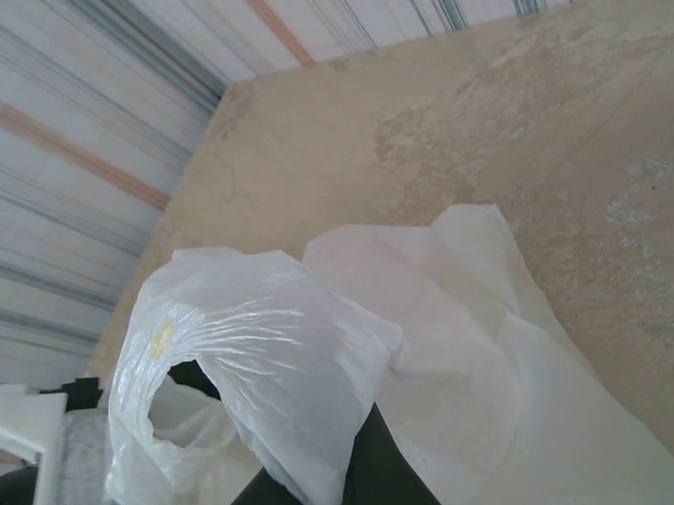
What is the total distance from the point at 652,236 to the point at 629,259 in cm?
2.2

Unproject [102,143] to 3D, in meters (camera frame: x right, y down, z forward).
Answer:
(-0.421, -0.193, 0.748)

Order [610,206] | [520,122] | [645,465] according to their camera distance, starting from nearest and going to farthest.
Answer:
[645,465] → [610,206] → [520,122]

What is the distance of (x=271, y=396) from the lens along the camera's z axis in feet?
0.257

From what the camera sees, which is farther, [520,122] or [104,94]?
[104,94]

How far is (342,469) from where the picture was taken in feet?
0.232

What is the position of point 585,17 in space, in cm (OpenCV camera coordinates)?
(24.2, -22.5, 39.7)

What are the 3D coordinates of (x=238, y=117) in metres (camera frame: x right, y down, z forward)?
(-0.176, -0.243, 0.757)

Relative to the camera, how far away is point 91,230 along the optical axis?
75.8cm

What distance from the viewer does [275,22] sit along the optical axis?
617mm

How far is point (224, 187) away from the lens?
681mm

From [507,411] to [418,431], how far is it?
0.056 m

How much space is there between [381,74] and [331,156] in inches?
5.16

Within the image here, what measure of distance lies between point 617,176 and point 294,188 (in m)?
0.369

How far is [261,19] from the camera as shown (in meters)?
0.622

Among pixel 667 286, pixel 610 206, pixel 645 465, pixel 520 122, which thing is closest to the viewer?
pixel 645 465

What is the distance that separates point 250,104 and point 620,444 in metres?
0.716

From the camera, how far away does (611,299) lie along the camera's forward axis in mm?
290

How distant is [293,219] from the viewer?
0.540 meters

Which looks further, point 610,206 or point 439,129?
point 439,129

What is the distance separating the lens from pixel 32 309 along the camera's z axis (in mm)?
713

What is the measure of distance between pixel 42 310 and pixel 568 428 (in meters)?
0.811

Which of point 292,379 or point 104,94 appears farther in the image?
point 104,94
